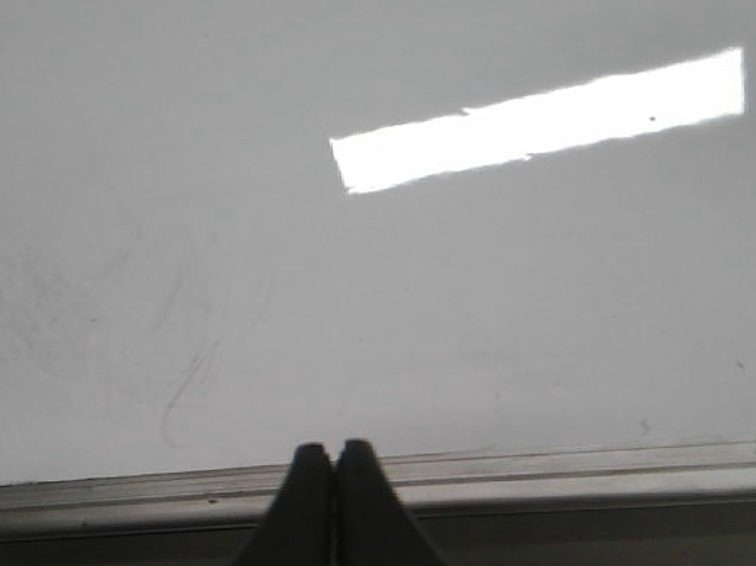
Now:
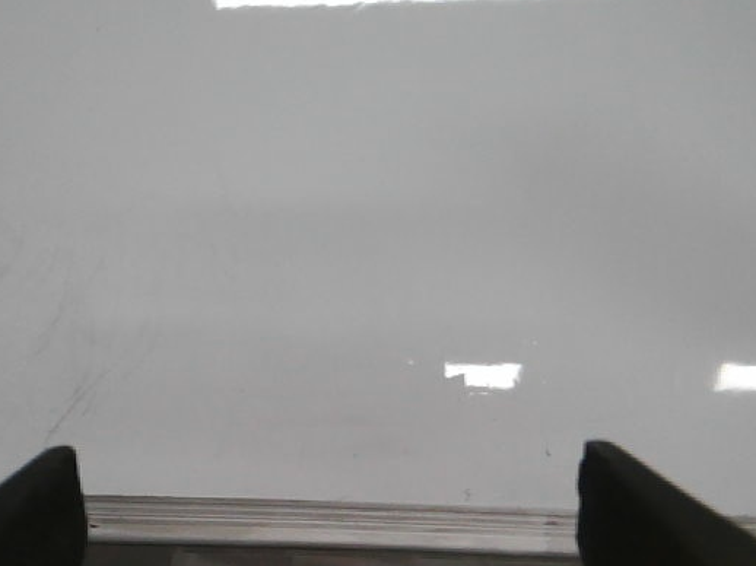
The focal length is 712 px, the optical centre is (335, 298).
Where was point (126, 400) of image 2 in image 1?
[242, 364]
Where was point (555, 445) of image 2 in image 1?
[747, 353]
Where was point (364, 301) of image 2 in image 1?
[483, 225]
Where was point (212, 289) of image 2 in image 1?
[322, 239]
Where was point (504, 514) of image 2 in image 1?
[698, 446]
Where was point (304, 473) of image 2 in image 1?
[439, 422]
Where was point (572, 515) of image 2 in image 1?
out of view
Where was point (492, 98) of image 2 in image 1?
[592, 4]
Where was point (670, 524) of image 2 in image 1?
on the gripper
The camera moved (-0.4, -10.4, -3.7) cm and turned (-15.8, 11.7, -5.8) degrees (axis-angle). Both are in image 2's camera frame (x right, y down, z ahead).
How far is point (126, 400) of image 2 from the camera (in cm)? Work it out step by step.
Match in image 1: (242, 364)
Lens distortion: small
Corrected for the turn = (242, 364) rotated by (15.8, -11.7, 5.8) degrees = (88, 146)
Disparity in y = 146 - 400 = -254 px
Pixels from centre = 146 - 298 = -152 px
Depth = (focal length * move down - pixels from centre * move ahead) / disparity = (712 * (-10.4) - (-152) * (-3.7)) / (-254) = (-7404.8 - 562.4) / (-254) = -7967.2 / (-254) = 31.4 cm
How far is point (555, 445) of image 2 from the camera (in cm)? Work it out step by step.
Match in image 1: (747, 353)
Lens distortion: small
Corrected for the turn = (747, 353) rotated by (15.8, -11.7, 5.8) degrees = (576, 190)
Disparity in y = 190 - 445 = -255 px
Pixels from centre = 190 - 298 = -108 px
Depth = (focal length * move down - pixels from centre * move ahead) / disparity = (712 * (-10.4) - (-108) * (-3.7)) / (-255) = (-7404.8 - 399.6) / (-255) = -7804.4 / (-255) = 30.6 cm
